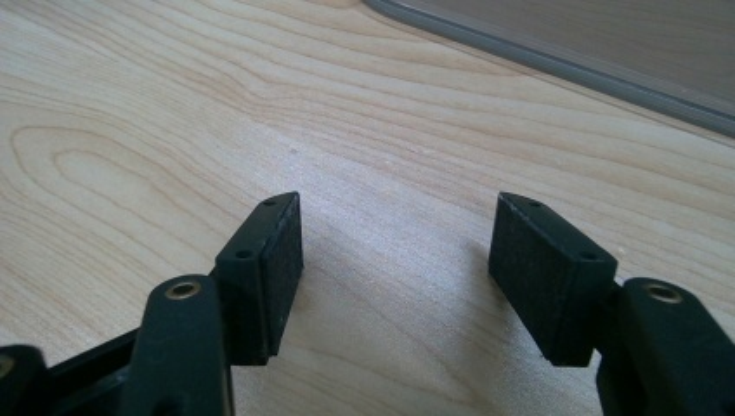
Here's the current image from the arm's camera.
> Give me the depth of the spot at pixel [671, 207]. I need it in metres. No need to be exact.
Roughly 0.12 metres.
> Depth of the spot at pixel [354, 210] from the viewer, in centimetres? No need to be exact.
Roughly 12 centimetres.
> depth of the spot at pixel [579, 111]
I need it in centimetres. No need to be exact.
Roughly 14 centimetres.
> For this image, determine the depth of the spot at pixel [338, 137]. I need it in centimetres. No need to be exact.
Roughly 13 centimetres.
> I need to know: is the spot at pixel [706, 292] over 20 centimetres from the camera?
No.
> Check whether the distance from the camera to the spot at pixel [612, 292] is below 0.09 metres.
Yes.
